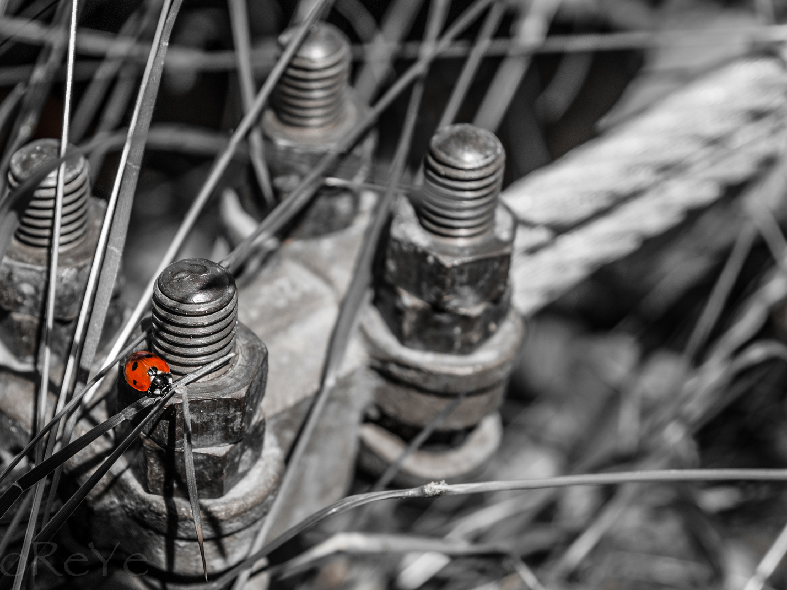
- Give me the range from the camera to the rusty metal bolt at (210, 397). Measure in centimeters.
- 16.2 cm.
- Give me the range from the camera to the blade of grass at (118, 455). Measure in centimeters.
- 15.5 cm.
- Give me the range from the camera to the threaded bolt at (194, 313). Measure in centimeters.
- 15.6 cm.
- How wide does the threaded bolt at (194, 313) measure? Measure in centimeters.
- 1.1 cm.
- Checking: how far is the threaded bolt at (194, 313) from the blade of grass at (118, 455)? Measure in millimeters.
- 21 mm.
